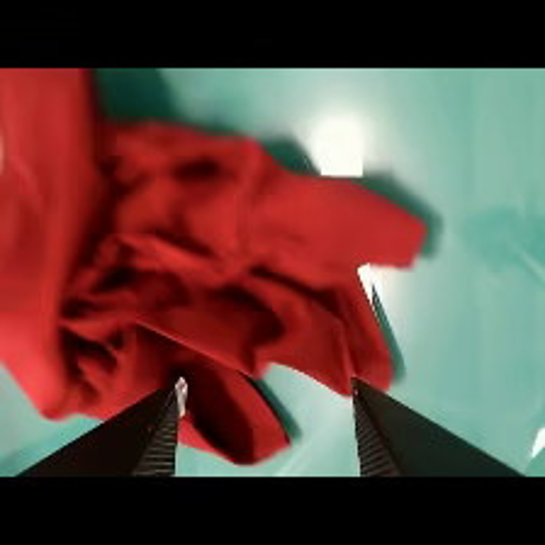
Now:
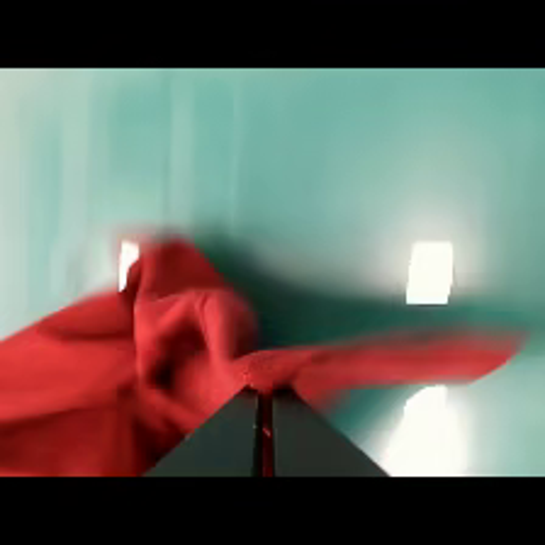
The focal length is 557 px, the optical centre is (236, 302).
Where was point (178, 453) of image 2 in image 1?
on the gripper
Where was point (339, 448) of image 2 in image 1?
on the gripper
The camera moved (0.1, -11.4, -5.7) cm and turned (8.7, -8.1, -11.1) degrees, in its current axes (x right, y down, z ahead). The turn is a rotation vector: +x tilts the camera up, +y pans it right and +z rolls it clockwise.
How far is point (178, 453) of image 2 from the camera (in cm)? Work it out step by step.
Match in image 1: it moves with the camera, so can't triangulate
Estimated depth ~ 13.7 cm
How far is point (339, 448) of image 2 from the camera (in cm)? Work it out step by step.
Match in image 1: it moves with the camera, so can't triangulate
Estimated depth ~ 13.8 cm
